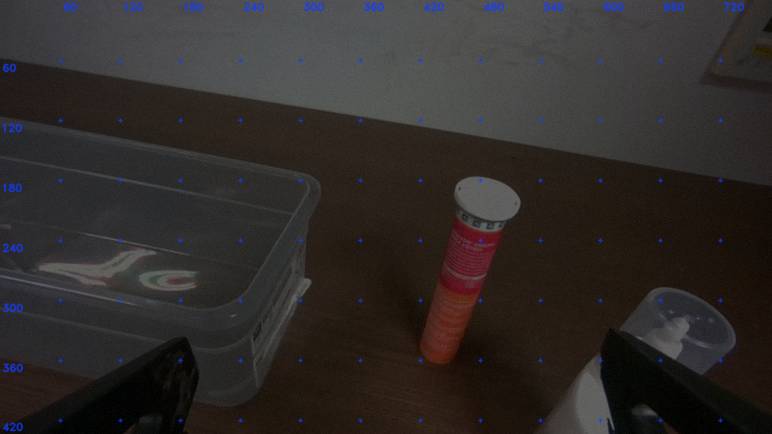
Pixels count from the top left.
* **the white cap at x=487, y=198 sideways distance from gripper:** Right 6cm.
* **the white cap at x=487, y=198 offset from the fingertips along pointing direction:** 12cm.
